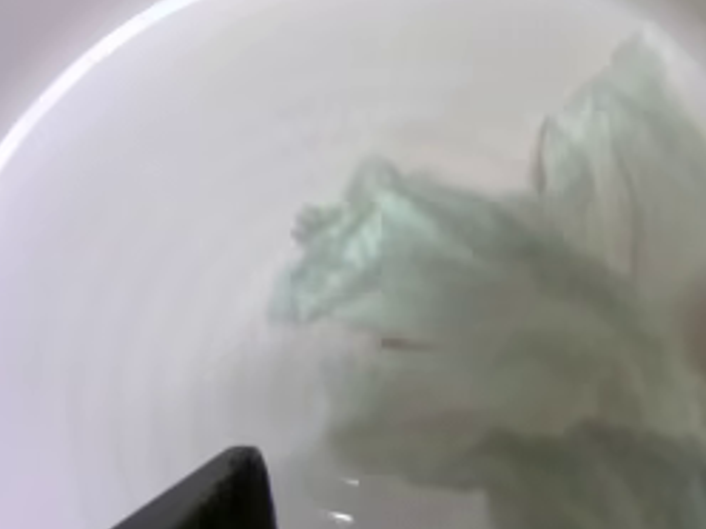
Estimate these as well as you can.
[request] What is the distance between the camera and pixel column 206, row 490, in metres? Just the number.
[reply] 0.090
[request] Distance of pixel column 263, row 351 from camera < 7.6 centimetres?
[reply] no
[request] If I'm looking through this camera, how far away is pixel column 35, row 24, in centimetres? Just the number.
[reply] 17.3
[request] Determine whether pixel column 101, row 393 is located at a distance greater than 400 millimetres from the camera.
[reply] no
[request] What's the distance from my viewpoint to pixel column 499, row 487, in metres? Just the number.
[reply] 0.153
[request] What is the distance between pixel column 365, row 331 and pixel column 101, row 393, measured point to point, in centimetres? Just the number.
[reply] 4.6
